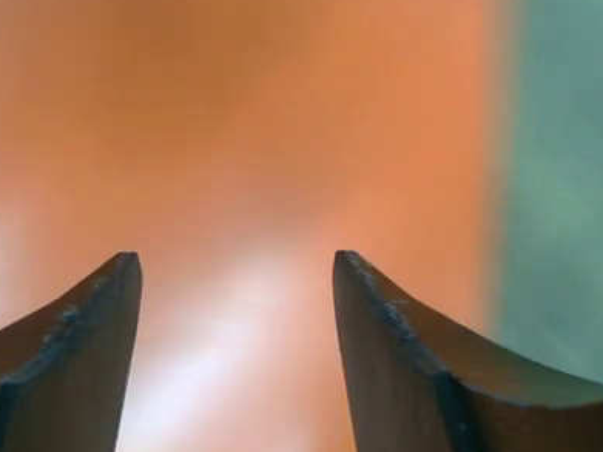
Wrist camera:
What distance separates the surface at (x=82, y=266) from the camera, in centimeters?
19.9cm
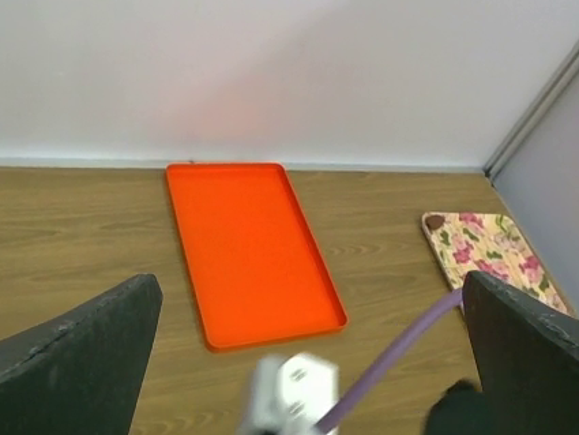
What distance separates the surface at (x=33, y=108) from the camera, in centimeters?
72.1cm
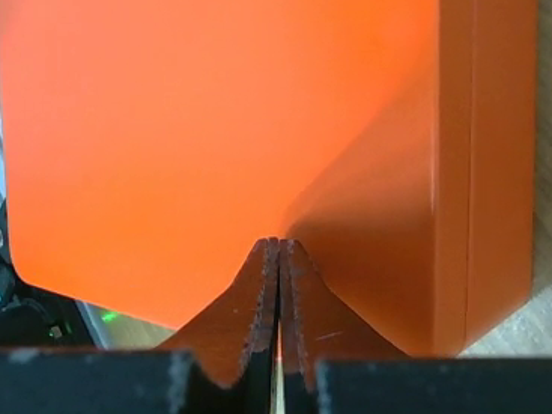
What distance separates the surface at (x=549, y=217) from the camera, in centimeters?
17.4cm
